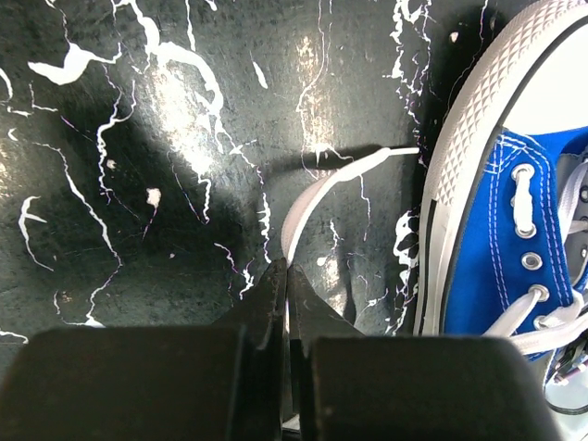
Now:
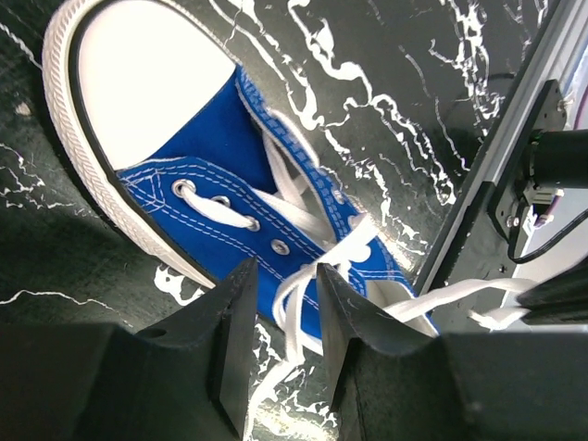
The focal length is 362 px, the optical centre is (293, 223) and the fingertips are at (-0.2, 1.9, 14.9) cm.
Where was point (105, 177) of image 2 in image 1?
[493, 125]
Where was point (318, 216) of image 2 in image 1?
[573, 258]
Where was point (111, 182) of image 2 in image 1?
[492, 132]
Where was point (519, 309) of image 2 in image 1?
out of view
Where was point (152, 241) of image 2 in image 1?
[459, 191]
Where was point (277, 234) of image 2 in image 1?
[542, 251]
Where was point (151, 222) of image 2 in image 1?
[477, 178]
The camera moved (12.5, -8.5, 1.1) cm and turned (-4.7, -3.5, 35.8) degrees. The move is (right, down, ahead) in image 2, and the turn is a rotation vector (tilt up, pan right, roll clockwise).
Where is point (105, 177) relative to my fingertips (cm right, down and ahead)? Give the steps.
Same point in image 1: (493, 125)
Lens distortion: small
Without the rotation = (493, 125) rotated by (4.7, 3.5, -35.8) degrees = (417, -23)
Disparity in x = 417 - 105 = 312 px
Pixels from centre = 417 - 293 = 124 px
Depth = (focal length · move right - pixels from centre · move ahead) / disparity = (362 · 12.5 - 124 · 1.1) / 312 = (4525 - 136.4) / 312 = 4388.6 / 312 = 14.1 cm
Right of the camera = (x - centre x) · depth / focal length = (105 - 293) · 14.1 / 362 = -7.3 cm
Down from the camera = (y - centre y) · depth / focal length = (177 - 223) · 14.1 / 362 = -1.8 cm
Offset = (right, down, depth) - fingertips = (-7.3, -1.8, 14.1) - (-0.2, 1.9, 14.9) = (-7.1, -3.7, -0.8) cm
Would closing now pinch that exact spot? no
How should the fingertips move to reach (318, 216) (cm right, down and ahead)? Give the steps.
Same point in image 1: (573, 258)
Lens distortion: small
Without the rotation = (573, 258) rotated by (4.7, 3.5, -35.8) degrees = (569, 43)
Disparity in x = 569 - 318 = 251 px
Pixels from centre = 569 - 293 = 276 px
Depth = (focal length · move right - pixels from centre · move ahead) / disparity = (362 · 12.5 - 276 · 1.1) / 251 = (4525 - 303.6) / 251 = 4221.4 / 251 = 16.8 cm
Right of the camera = (x - centre x) · depth / focal length = (318 - 293) · 16.8 / 362 = 1.2 cm
Down from the camera = (y - centre y) · depth / focal length = (216 - 223) · 16.8 / 362 = -0.3 cm
Offset = (right, down, depth) - fingertips = (1.2, -0.3, 16.8) - (-0.2, 1.9, 14.9) = (1.4, -2.2, 1.9) cm
Would closing now pinch that exact spot? no
